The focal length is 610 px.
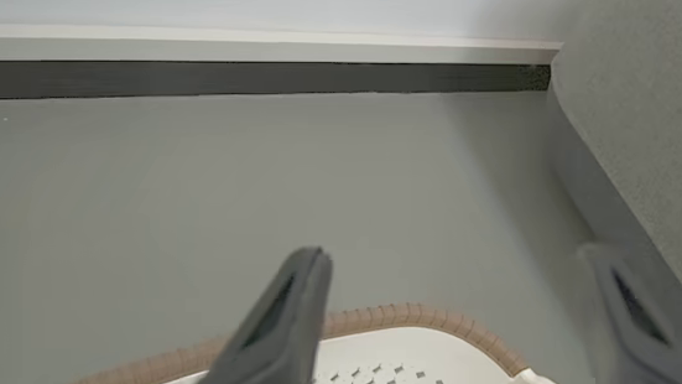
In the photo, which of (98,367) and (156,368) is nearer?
(156,368)

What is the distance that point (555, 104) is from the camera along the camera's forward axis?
568 mm

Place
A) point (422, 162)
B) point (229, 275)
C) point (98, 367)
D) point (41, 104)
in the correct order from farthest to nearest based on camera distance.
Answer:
point (422, 162)
point (41, 104)
point (229, 275)
point (98, 367)

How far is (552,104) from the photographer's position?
574 mm

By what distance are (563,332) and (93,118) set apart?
0.451 m

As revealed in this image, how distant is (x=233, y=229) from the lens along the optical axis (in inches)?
20.17

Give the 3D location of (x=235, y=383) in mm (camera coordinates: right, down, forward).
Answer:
(-13, 24, 79)

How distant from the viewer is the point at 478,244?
1.855ft

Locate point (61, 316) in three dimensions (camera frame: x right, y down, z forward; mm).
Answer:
(-186, 84, 434)

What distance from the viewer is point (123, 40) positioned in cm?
52.6

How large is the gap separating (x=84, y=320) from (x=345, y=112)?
0.320 m

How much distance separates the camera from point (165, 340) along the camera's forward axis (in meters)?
0.438

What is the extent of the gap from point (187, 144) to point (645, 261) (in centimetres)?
41.1

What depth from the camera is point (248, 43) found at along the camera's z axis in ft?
1.851

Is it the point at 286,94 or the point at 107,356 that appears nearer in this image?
the point at 107,356

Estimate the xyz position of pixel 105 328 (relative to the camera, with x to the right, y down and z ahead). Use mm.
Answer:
(-157, 94, 435)

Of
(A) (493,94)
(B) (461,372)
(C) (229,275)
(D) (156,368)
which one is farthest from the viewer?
(A) (493,94)

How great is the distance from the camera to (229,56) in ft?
1.859

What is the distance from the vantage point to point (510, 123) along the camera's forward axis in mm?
703

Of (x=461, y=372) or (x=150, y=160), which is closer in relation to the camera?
(x=461, y=372)

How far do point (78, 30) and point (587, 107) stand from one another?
16.83 inches

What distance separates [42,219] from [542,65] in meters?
0.552

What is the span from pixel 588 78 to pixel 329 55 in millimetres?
246
